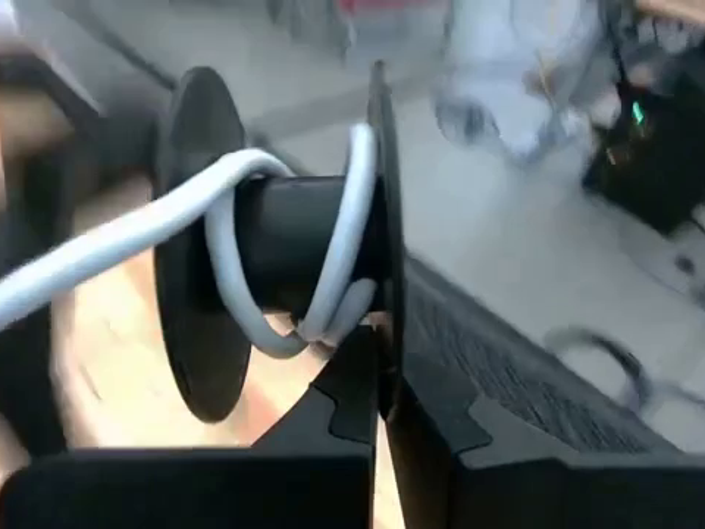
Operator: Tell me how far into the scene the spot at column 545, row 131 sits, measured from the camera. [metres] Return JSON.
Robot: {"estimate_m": 2.43}
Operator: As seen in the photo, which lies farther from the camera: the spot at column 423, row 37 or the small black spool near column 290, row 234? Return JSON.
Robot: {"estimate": "spot at column 423, row 37"}
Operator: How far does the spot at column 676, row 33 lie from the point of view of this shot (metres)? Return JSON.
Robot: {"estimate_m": 1.87}
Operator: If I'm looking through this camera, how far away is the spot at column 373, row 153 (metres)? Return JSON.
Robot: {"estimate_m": 0.09}
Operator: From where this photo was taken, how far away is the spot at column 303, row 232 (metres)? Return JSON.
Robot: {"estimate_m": 0.09}
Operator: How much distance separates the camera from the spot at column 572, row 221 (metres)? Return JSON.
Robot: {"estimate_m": 1.96}
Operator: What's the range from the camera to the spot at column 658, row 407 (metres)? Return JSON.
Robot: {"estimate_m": 1.33}
